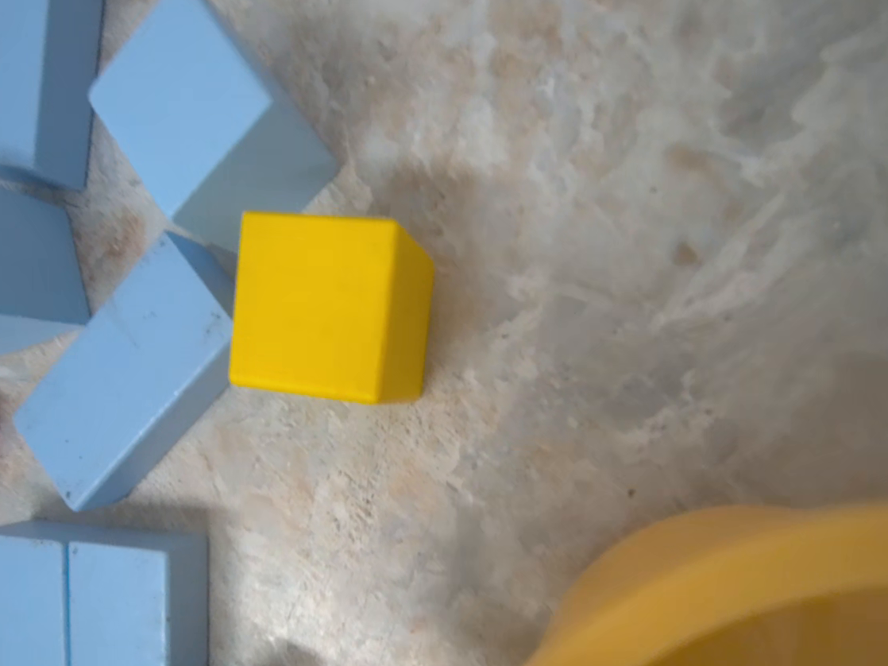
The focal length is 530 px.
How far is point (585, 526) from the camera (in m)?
0.12
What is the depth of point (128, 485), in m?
0.14
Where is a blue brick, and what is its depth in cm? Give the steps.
Pixel: (224, 150)
Edge pixels: (141, 178), (267, 72)
Apparent span = √((267 − 141)² + (178 − 72)²) = 165 px
True span ≈ 3.1 cm
Distance = focal length × true span / apparent span = 530 × 3.1 / 165 = 10.0 cm
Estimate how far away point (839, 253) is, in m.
0.10
